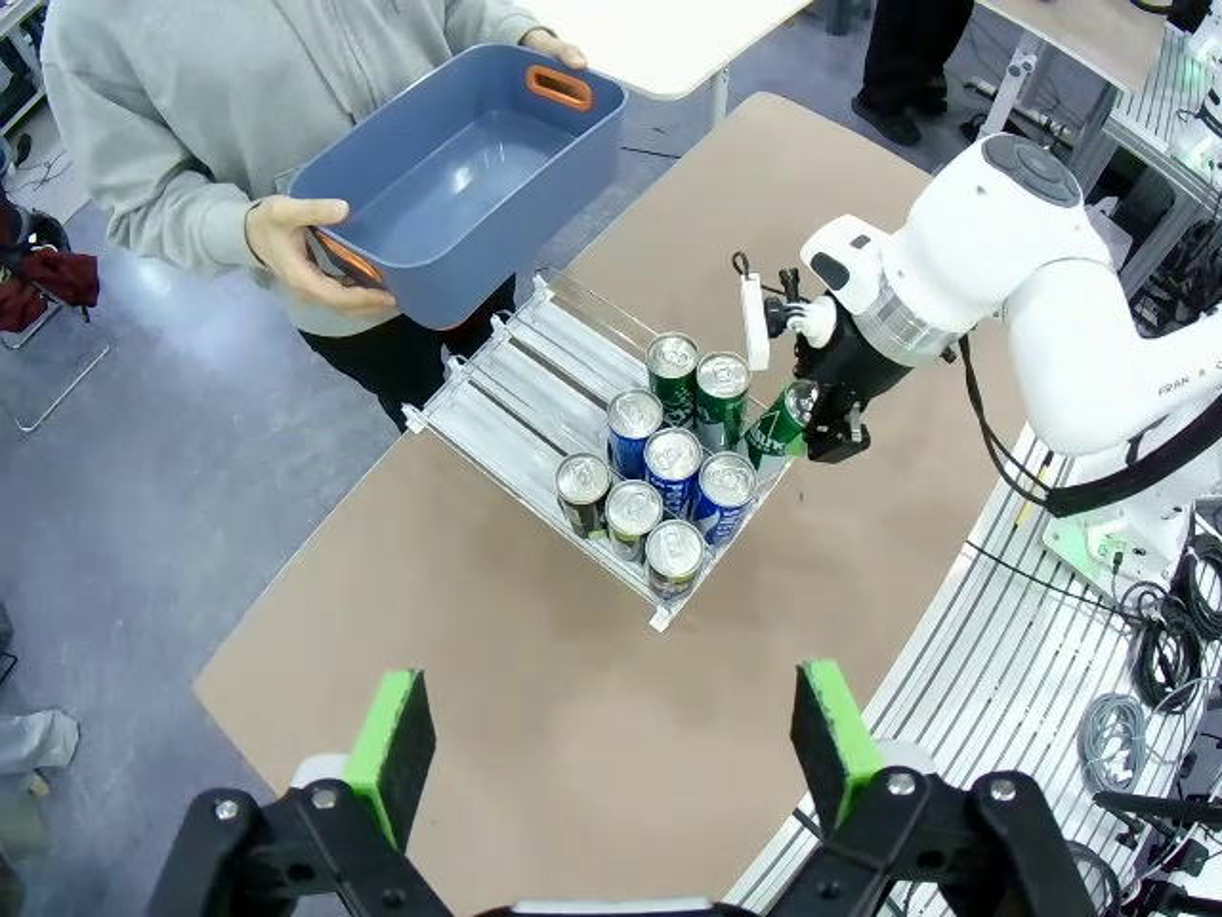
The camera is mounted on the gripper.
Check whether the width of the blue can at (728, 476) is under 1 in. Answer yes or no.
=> no
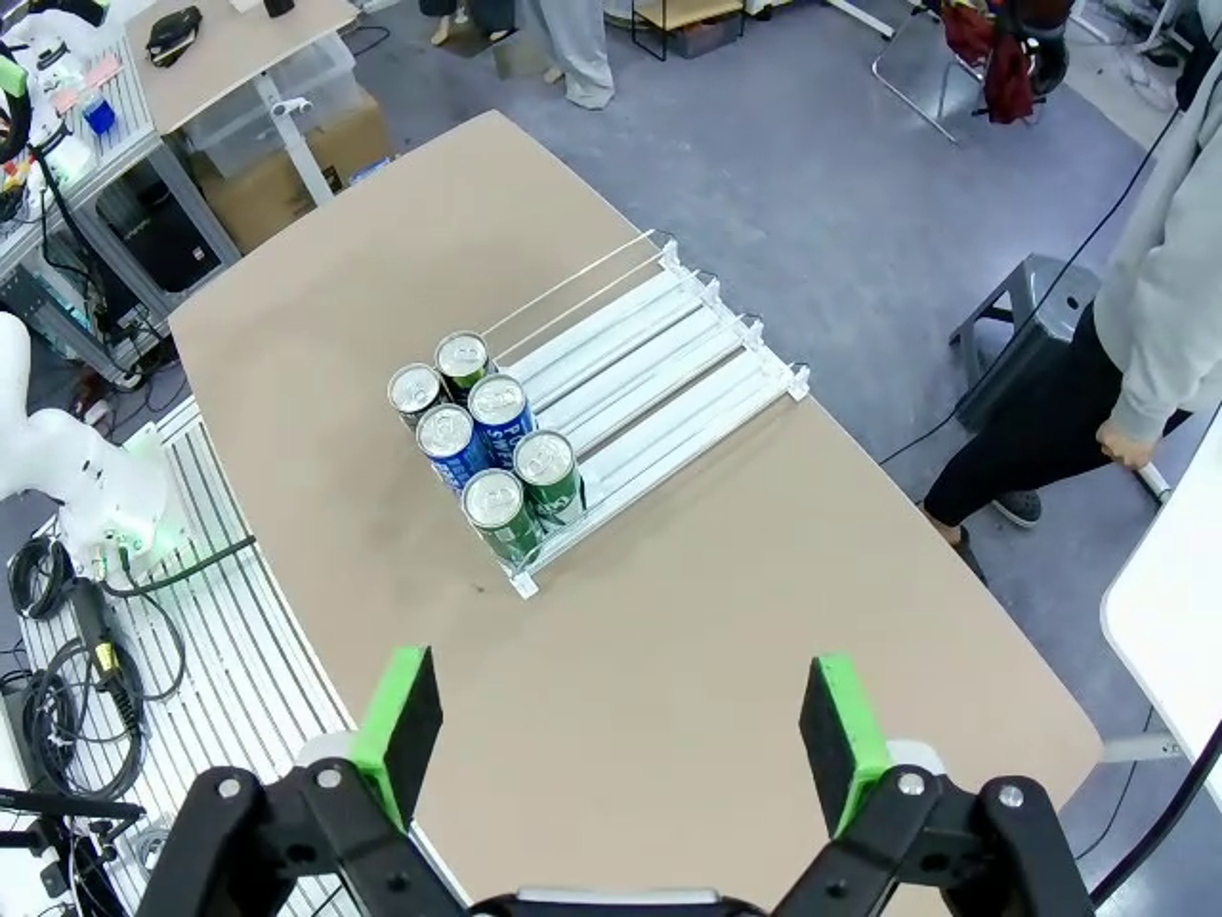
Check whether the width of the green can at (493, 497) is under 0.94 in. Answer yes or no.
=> no
